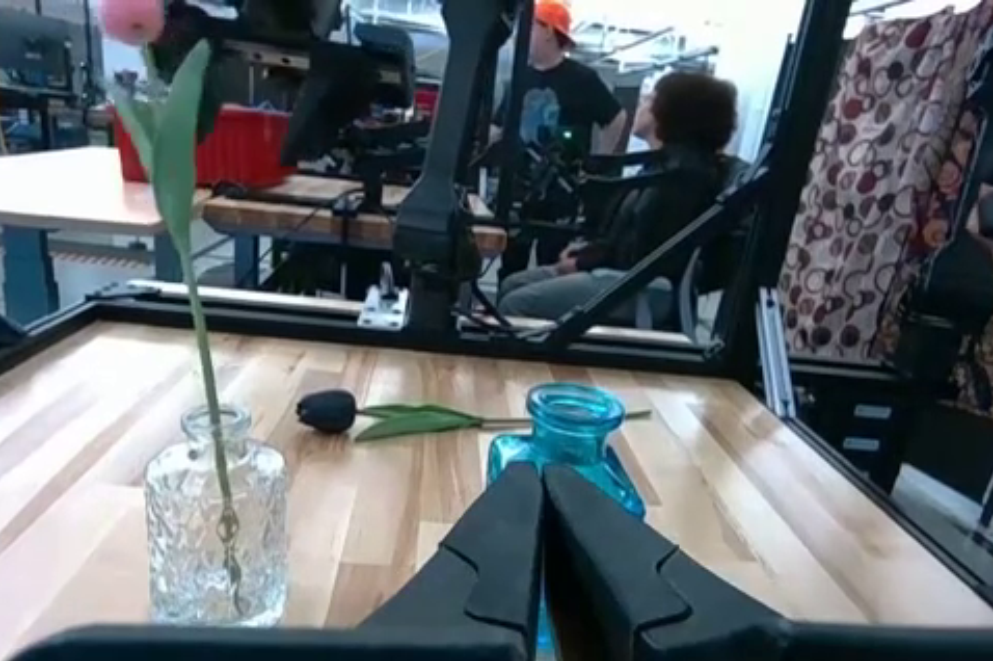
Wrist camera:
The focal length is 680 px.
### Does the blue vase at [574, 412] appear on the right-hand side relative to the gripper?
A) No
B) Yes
B

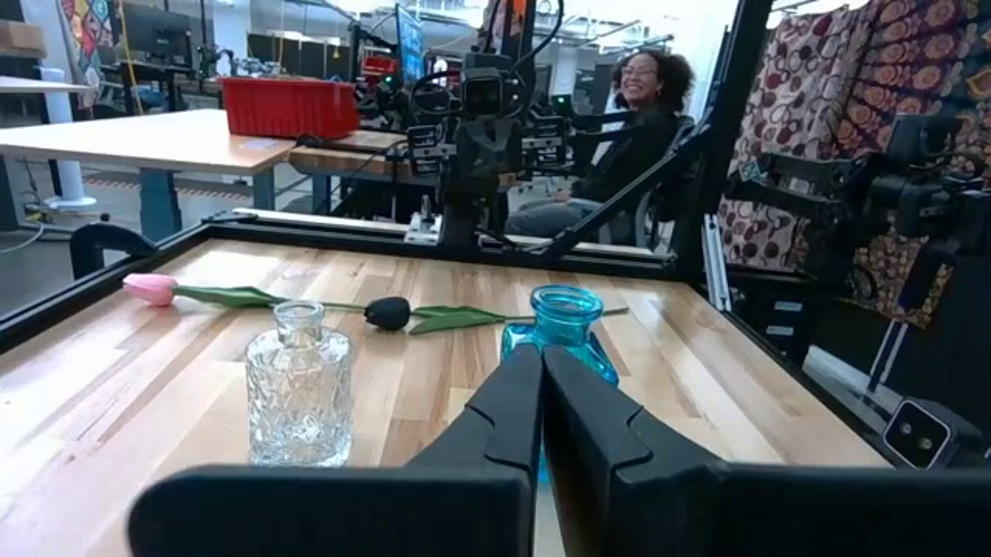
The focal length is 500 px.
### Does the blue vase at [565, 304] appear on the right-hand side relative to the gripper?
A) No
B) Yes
B

